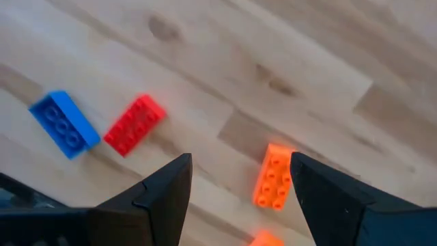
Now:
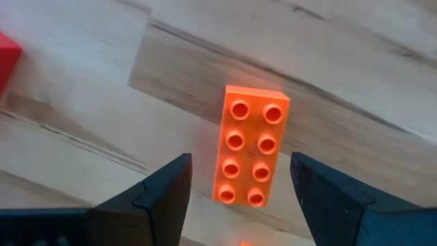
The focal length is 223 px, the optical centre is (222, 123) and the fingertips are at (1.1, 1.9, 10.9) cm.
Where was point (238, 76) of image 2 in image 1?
[275, 140]
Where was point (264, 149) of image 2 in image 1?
[284, 181]
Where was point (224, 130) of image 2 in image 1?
[266, 168]
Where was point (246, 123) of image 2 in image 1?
[277, 167]
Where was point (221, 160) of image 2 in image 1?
[262, 184]
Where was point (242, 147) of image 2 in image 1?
[274, 179]
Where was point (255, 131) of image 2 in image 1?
[281, 172]
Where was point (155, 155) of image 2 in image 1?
[223, 177]
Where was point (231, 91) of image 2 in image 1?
[271, 148]
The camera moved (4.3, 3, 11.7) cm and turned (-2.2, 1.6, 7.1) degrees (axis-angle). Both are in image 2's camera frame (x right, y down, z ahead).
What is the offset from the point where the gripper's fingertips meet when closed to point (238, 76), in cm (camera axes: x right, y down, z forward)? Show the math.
Match in image 1: (275, 140)
Lens distortion: small
Corrected for the turn = (275, 140) rotated by (2.2, -1.6, -7.1) degrees = (270, 125)
Disparity in y = 125 - 76 = 49 px
Pixels from centre = 125 - 123 = 2 px
Depth = (focal length * move down - pixels from centre * move ahead) / disparity = (223 * 3 - 2 * 11.7) / 49 = (669 - 23.4) / 49 = 645.6 / 49 = 13.2 cm
Right of the camera = (x - centre x) * depth / focal length = (238 - 222) * 13.2 / 223 = 0.9 cm
Down from the camera = (y - centre y) * depth / focal length = (76 - 123) * 13.2 / 223 = -2.8 cm
Offset = (right, down, depth) - fingertips = (0.9, -2.8, 13.2) - (1.1, 1.9, 10.9) = (-0.2, -4.7, 2.3) cm
Would closing now pinch that exact spot? no
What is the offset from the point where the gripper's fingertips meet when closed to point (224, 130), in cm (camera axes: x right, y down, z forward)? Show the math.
Match in image 1: (266, 168)
Lens distortion: small
Corrected for the turn = (266, 168) rotated by (2.2, -1.6, -7.1) degrees = (264, 154)
Disparity in x = 264 - 224 = 40 px
Pixels from centre = 264 - 222 = 42 px
Depth = (focal length * move right - pixels from centre * move ahead) / disparity = (223 * 4.3 - 42 * 11.7) / 40 = (958.9 - 491.4) / 40 = 467.5 / 40 = 11.7 cm
Right of the camera = (x - centre x) * depth / focal length = (224 - 222) * 11.7 / 223 = 0.1 cm
Down from the camera = (y - centre y) * depth / focal length = (130 - 123) * 11.7 / 223 = 0.4 cm
Offset = (right, down, depth) - fingertips = (0.1, 0.4, 11.7) - (1.1, 1.9, 10.9) = (-1.0, -1.5, 0.8) cm
Would closing now pinch that exact spot? maybe
